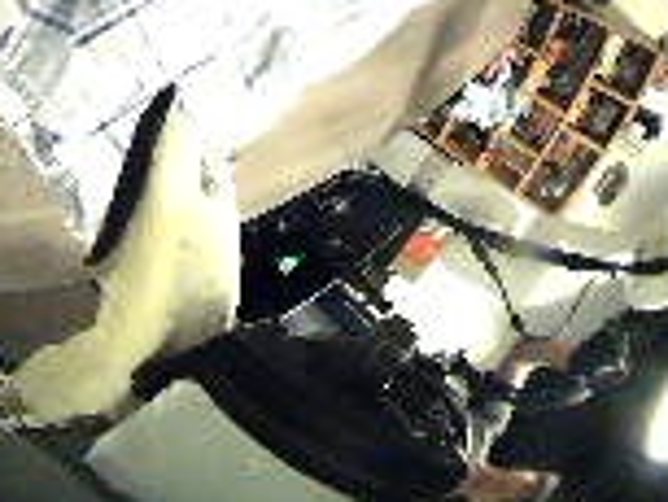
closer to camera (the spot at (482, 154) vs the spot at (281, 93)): The spot at (281, 93)
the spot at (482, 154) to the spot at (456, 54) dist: 240 cm
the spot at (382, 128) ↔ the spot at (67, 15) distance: 40 cm
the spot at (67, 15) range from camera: 7 cm
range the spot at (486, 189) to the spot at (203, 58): 56 cm
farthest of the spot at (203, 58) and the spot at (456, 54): The spot at (456, 54)
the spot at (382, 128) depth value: 43 cm
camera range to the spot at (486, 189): 58 cm
